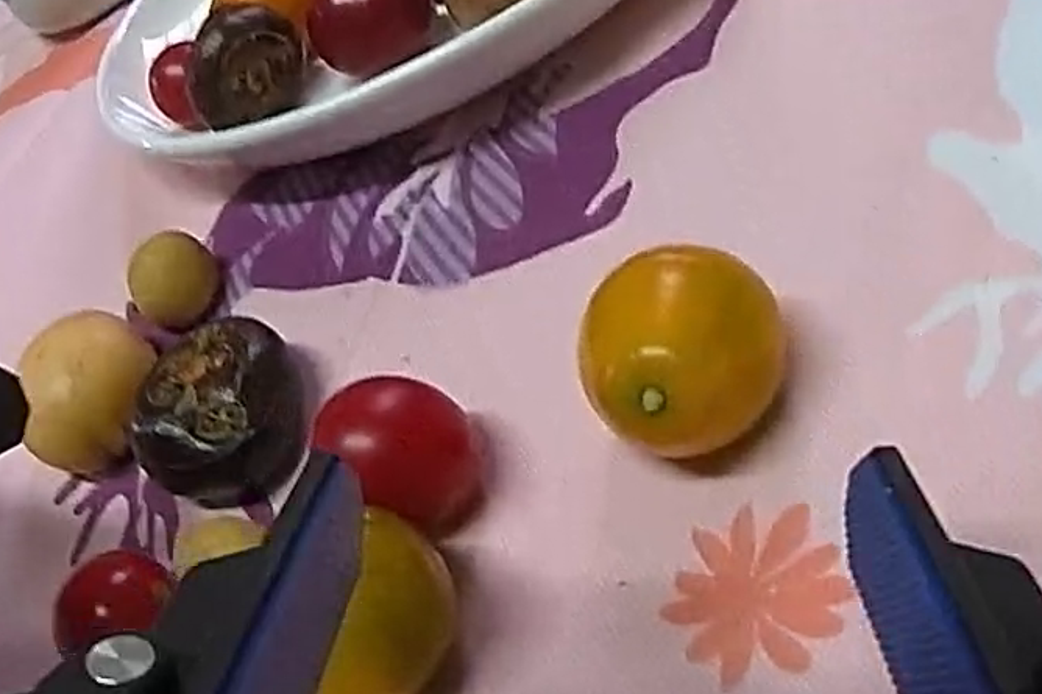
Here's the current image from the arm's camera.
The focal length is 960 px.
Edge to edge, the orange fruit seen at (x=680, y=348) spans 3.7 cm.
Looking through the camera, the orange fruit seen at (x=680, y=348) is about 15.7 cm away.
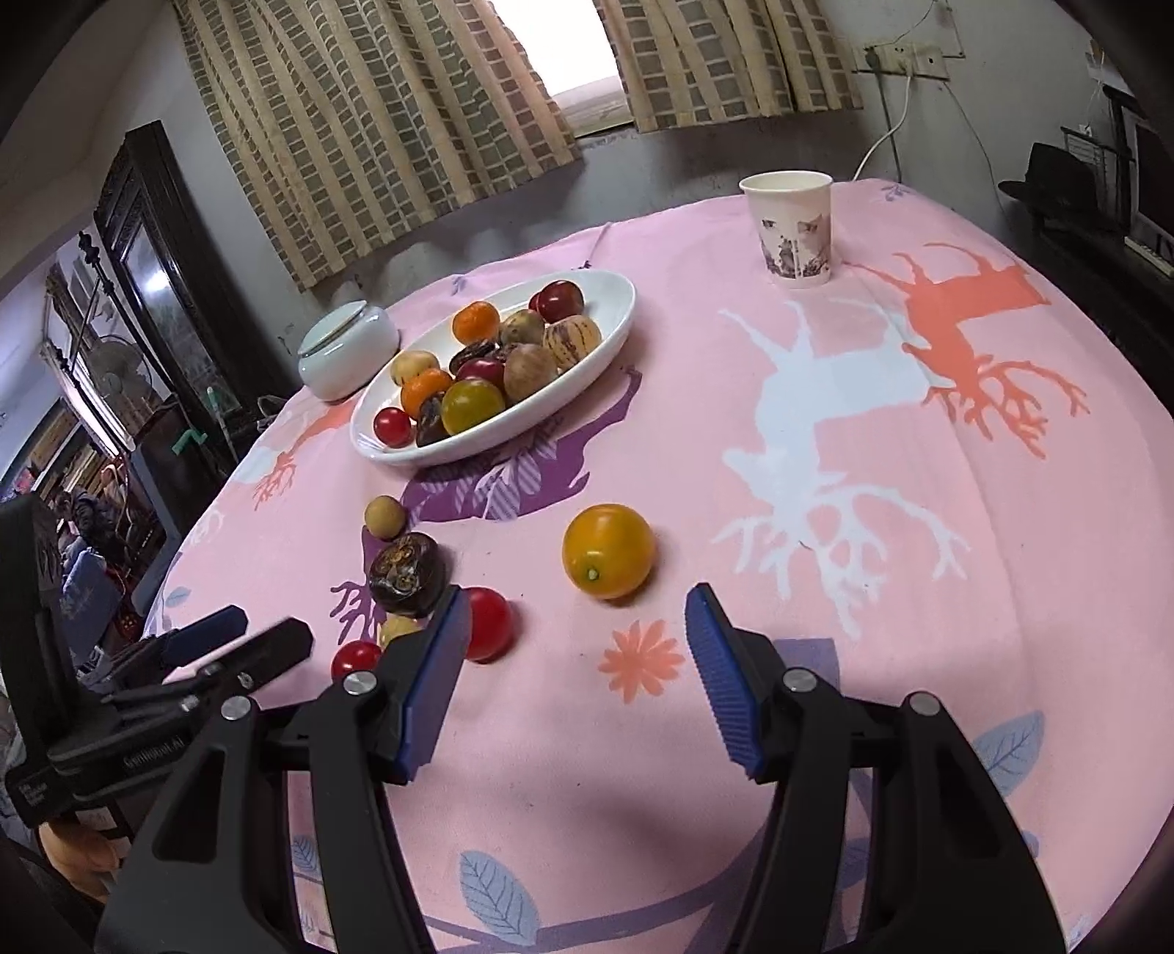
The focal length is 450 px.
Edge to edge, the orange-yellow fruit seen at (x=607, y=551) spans 3.8 cm.
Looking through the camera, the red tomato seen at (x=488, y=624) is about 17.6 cm away.
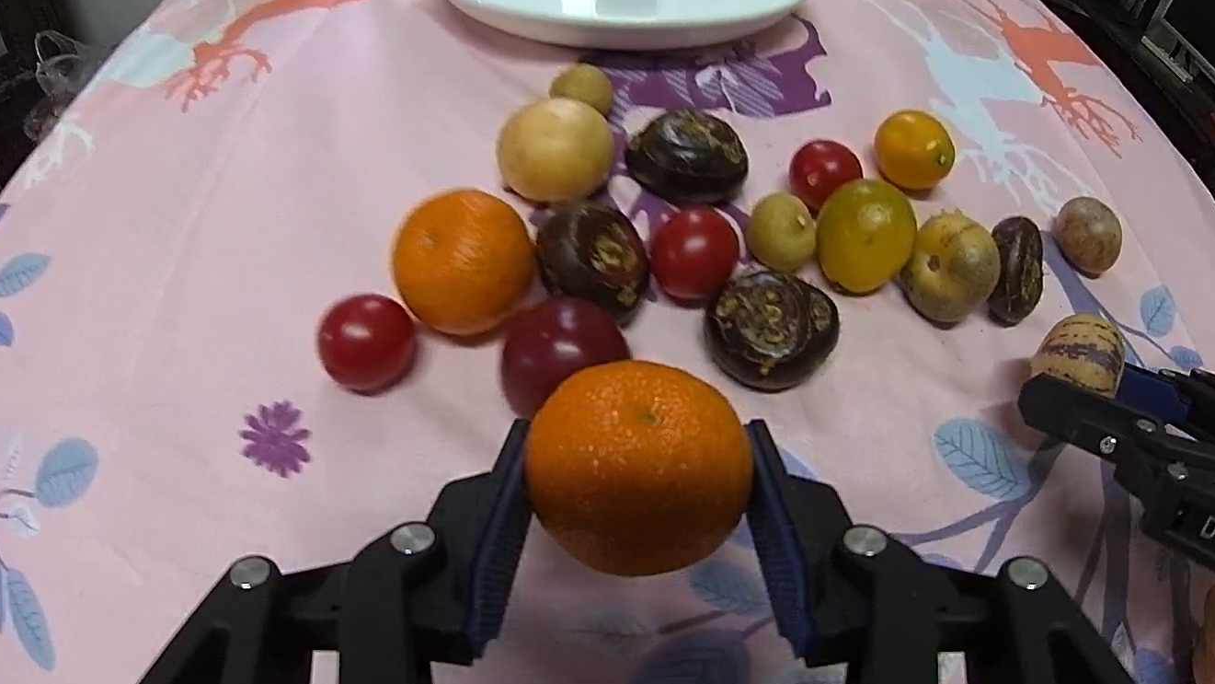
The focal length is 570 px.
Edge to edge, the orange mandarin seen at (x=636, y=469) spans 4.3 cm.
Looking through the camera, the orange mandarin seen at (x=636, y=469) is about 9.4 cm away.
